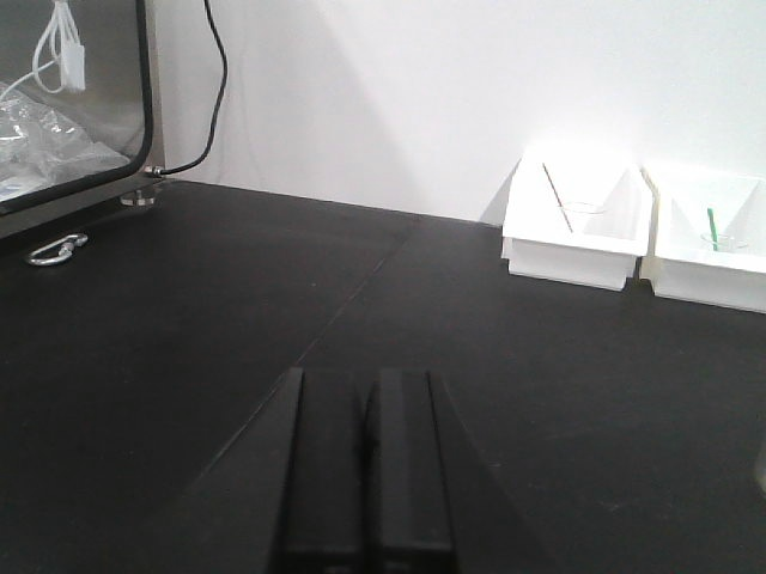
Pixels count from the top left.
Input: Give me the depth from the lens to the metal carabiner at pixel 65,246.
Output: Around 69.0 centimeters.
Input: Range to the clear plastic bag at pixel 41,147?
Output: Around 73.2 centimeters.
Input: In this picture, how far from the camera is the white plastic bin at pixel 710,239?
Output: Around 81.0 centimeters.
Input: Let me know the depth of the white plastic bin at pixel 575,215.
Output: Around 82.6 centimeters.
